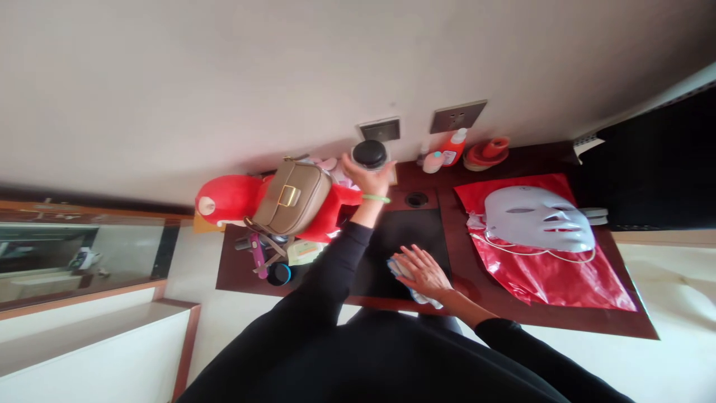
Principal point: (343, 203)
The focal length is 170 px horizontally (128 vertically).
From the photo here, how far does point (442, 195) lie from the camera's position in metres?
0.542

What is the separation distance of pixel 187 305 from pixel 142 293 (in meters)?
0.585

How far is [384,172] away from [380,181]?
2.8cm

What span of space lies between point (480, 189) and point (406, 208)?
21.8 centimetres

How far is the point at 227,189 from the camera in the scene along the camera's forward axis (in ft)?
1.609

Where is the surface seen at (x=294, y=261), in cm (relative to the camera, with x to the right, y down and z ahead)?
(-16.0, 24.9, 56.3)

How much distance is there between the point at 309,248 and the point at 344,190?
10.61 inches

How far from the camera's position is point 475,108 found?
33.8 centimetres

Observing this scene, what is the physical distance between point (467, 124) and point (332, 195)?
1.284 feet

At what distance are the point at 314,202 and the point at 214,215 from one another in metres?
0.307

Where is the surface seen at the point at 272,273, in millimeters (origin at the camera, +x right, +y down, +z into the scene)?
(-262, 345, 644)

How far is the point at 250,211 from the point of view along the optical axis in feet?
1.632

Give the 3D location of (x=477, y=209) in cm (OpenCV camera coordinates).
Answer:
(38.6, 2.3, 49.8)

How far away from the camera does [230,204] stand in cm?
48.2

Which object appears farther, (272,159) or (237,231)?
(237,231)

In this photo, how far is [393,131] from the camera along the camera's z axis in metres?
0.411

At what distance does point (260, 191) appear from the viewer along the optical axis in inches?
20.30

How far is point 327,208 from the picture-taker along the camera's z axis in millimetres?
461

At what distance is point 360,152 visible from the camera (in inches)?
16.15
